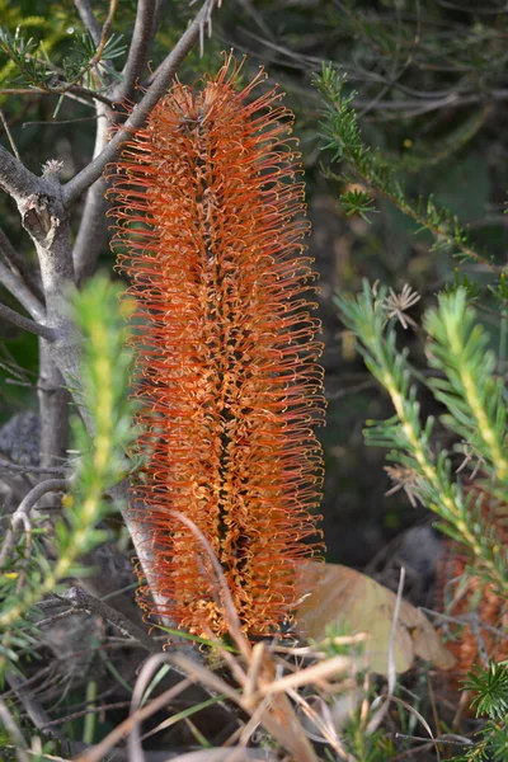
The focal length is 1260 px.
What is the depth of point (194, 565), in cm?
40.5
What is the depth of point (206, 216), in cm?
39.4
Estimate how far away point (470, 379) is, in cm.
29.8
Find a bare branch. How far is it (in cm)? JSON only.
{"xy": [93, 215], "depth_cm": 47.8}
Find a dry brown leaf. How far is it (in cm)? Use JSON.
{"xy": [366, 616], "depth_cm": 45.7}
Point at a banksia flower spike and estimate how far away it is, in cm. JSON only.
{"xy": [221, 352], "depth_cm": 39.8}
